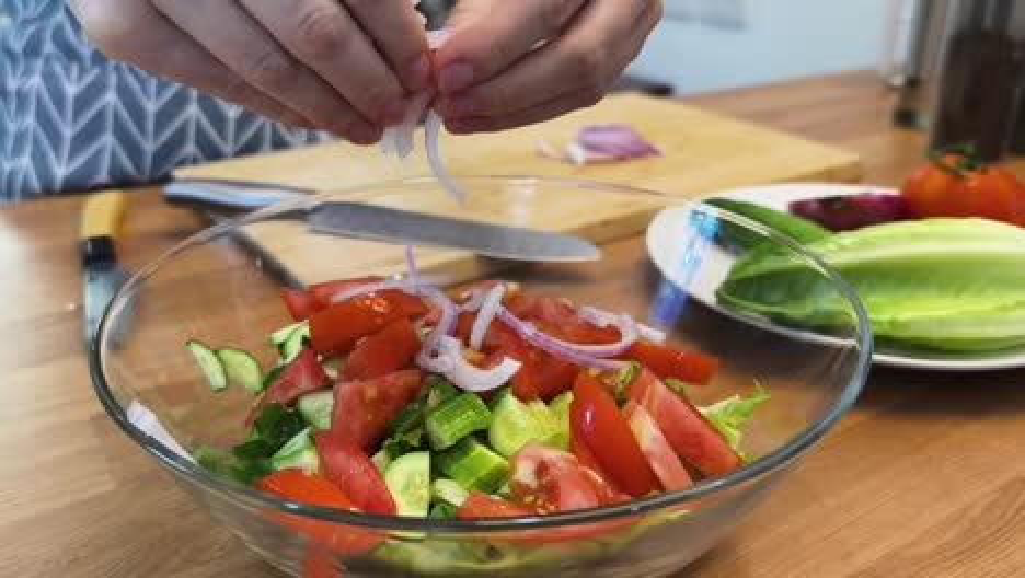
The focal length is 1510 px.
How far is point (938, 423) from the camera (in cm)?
64.3
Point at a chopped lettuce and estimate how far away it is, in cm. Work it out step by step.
Position in the image: (734, 414)
Opposite edges: (721, 432), (761, 384)
Size in pixels = sqrt((761 - 721)^2 + (432 - 384)^2) = 62 px
Physical size ≈ 2.5 cm
Depth = focal length * physical size / size in pixels = 1510 * 2.5 / 62 = 60.9 cm
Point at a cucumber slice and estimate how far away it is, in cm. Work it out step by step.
Position in the image: (474, 465)
Opposite edges: (439, 454), (507, 478)
Size in pixels = sqrt((507 - 439)^2 + (478 - 454)^2) = 72 px
Physical size ≈ 2.6 cm
Depth = focal length * physical size / size in pixels = 1510 * 2.6 / 72 = 54.5 cm
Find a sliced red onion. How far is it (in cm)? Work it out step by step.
Position in the image: (566, 347)
Opposite edges: (498, 316), (623, 364)
Size in pixels = sqrt((623 - 498)^2 + (364 - 316)^2) = 134 px
Physical size ≈ 5.3 cm
Depth = focal length * physical size / size in pixels = 1510 * 5.3 / 134 = 59.7 cm
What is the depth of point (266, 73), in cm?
54.5
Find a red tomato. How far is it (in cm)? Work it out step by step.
Position in the image: (318, 498)
Opposite edges: (272, 474), (369, 550)
Size in pixels = sqrt((369 - 272)^2 + (550 - 474)^2) = 123 px
Physical size ≈ 4.2 cm
Depth = focal length * physical size / size in pixels = 1510 * 4.2 / 123 = 51.6 cm
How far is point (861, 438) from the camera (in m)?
0.632
